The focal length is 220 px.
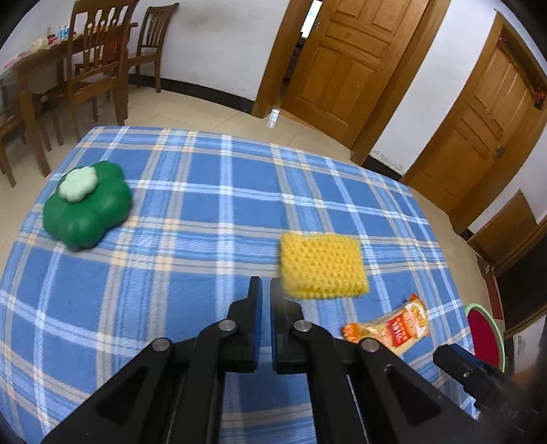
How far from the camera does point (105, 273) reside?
0.403 feet

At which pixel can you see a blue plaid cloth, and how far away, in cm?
(188,192), 19.6 cm

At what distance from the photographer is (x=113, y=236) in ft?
0.47

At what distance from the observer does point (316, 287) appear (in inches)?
6.11

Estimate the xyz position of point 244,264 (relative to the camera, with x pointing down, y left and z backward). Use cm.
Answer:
(3.4, 2.3, -16.7)

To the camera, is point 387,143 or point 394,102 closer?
point 394,102

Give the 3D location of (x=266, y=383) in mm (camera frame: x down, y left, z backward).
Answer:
(106, 4, -113)

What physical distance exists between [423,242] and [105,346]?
38.5cm

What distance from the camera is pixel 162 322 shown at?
11.9cm

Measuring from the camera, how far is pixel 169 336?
0.12 metres

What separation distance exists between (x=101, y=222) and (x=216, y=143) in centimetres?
17.7

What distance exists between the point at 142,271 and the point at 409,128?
67.90 inches

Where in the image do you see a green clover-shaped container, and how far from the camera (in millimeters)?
(87, 206), 123 millimeters

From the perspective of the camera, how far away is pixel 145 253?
0.14 meters

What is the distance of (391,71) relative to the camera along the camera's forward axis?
1.14 meters

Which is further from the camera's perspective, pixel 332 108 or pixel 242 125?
pixel 332 108

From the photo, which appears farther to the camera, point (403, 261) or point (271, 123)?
point (271, 123)

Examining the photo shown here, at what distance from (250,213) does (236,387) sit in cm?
14.9

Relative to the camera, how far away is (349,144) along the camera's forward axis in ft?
5.62
